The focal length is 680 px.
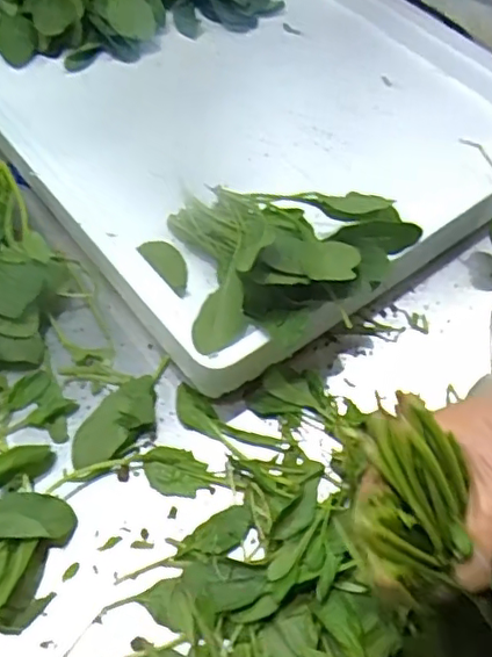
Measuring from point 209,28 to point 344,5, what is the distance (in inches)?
6.56

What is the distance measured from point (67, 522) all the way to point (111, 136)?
380mm

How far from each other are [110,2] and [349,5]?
27.2cm

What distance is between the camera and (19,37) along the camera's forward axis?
0.72 m

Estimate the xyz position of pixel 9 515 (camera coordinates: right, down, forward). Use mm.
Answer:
(-154, 122, 443)

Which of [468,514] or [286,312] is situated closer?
[468,514]

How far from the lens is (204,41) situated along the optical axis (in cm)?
73.9

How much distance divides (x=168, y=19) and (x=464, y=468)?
62.3 centimetres

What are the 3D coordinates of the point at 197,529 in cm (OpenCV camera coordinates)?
(-3.2, 13.6, 45.9)

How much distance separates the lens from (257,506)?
0.47 meters

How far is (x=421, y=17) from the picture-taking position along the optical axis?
0.73 metres

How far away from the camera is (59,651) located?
42.2cm

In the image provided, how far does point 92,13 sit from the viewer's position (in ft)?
2.35

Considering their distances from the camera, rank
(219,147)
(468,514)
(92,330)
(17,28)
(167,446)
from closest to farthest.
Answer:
(468,514), (167,446), (92,330), (219,147), (17,28)

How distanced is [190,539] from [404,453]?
0.22 m

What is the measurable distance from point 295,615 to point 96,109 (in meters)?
0.51

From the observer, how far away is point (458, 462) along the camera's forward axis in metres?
0.30

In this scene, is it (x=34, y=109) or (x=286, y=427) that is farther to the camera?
(x=34, y=109)

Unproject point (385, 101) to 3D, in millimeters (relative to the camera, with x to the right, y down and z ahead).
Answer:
(146, -236, 708)

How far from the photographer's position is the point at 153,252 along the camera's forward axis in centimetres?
55.4

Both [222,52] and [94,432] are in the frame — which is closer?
[94,432]

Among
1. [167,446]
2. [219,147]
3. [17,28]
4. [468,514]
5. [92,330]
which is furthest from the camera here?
[17,28]

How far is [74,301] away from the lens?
577 millimetres
